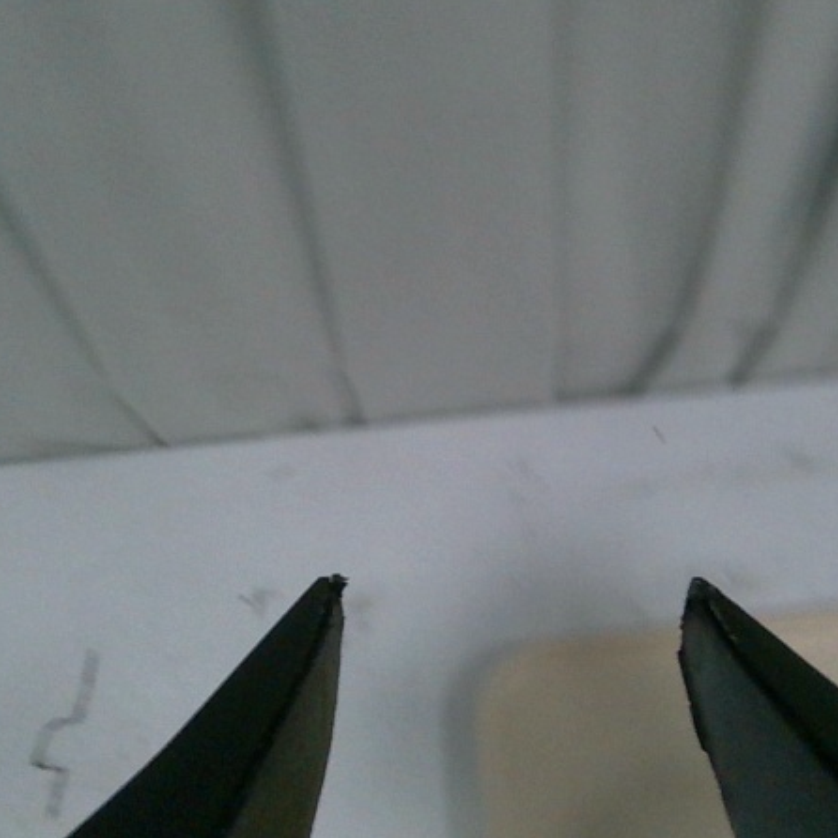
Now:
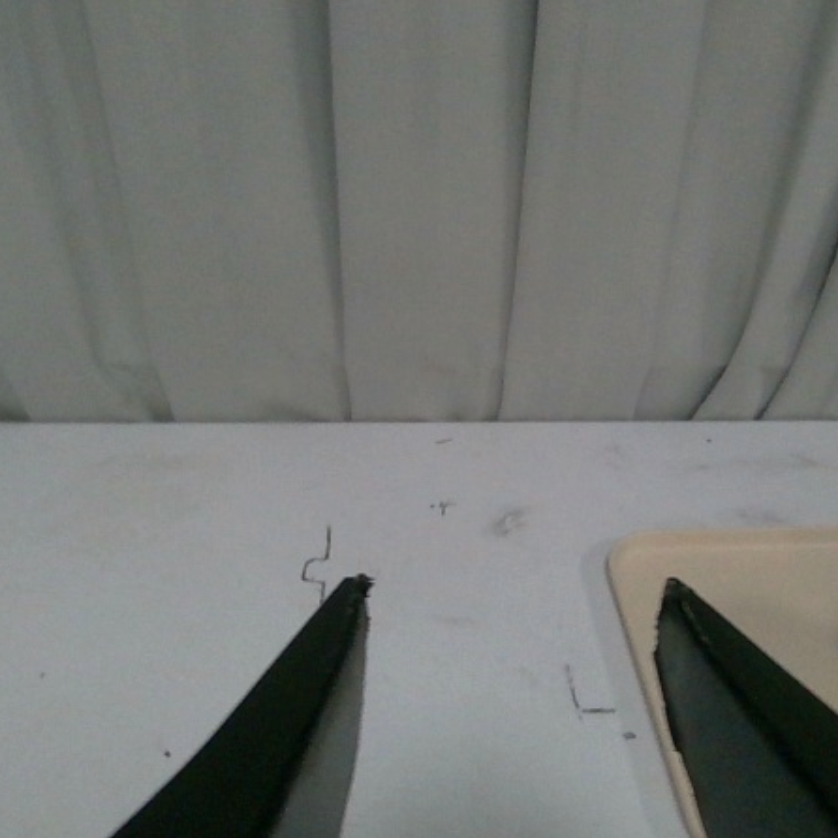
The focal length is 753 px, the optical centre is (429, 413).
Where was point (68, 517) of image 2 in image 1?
out of view
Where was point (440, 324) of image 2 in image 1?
[228, 326]
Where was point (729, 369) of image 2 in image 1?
[682, 336]
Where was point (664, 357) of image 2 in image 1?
[582, 329]
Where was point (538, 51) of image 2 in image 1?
out of view
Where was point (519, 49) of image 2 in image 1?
out of view
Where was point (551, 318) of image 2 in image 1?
[394, 300]
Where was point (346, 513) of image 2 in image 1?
[122, 625]
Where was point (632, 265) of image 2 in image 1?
[503, 211]
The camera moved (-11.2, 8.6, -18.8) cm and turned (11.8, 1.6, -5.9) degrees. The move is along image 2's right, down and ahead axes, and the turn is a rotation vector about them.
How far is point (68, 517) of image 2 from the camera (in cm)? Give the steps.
Same point in image 1: out of view, so can't triangulate
Estimated depth ≈ 50.8 cm
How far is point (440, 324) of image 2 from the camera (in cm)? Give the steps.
Same point in image 1: (228, 326)
Lens distortion: small
With the camera's turn undone = (228, 326) rotated by (-11.8, -1.6, 5.9) degrees = (208, 460)
Parallax in x = 208 − 440 = -232 px
Pixels from centre = 208 − 429 = -221 px
Depth = (focal length × move right − pixels from centre × move ahead) / parallax = (753 × (-11.2) − (-221) × (-18.8)) / (-232) = (-8433.6 − 4154.8) / (-232) = -12588.4 / (-232) = 54.3 cm
